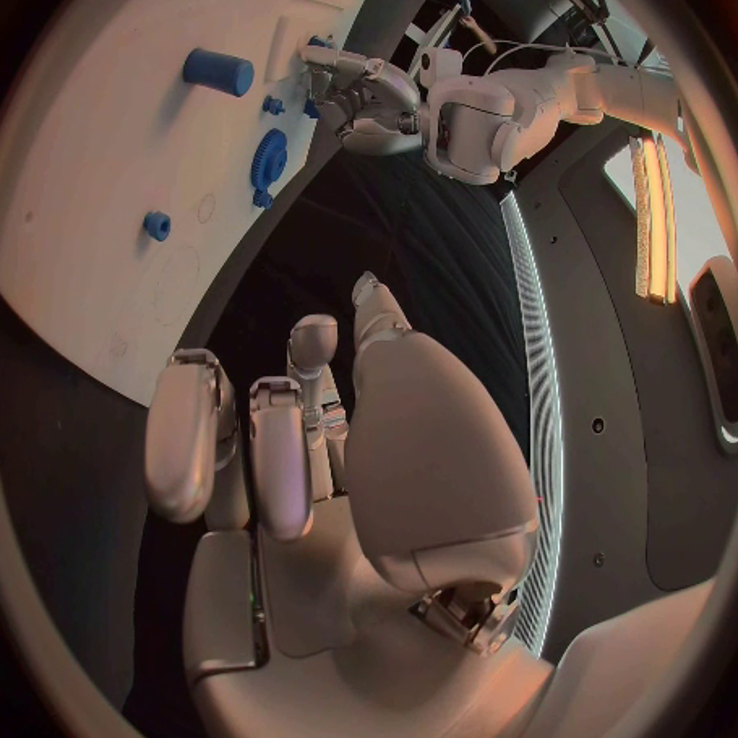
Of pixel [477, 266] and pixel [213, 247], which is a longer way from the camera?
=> pixel [477, 266]
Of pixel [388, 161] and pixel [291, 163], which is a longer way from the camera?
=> pixel [388, 161]
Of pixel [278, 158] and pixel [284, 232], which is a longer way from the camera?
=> pixel [284, 232]
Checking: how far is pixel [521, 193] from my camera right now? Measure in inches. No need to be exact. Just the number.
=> 78
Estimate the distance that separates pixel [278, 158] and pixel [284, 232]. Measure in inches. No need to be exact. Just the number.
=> 16
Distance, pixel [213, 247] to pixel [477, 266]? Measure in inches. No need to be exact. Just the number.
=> 56
